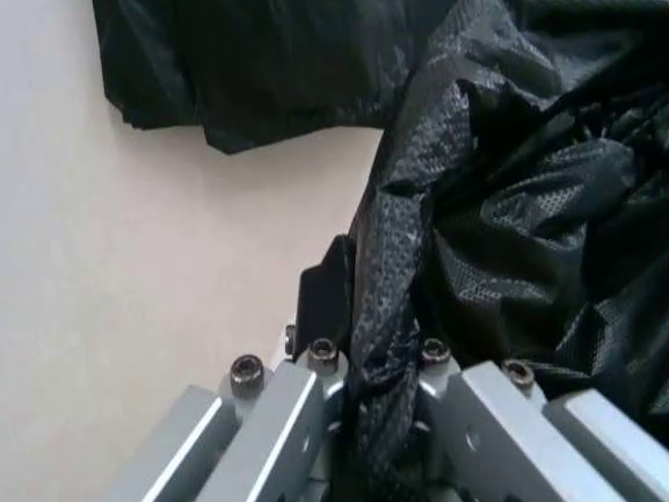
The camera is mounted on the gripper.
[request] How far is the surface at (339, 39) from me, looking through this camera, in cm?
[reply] 34.0
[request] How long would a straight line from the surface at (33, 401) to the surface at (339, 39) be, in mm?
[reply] 391
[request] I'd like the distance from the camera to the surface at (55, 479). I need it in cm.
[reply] 38.2
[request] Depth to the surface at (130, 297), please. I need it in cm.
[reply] 37.3
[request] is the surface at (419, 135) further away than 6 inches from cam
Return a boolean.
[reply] false
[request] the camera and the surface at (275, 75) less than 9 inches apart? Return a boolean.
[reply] false
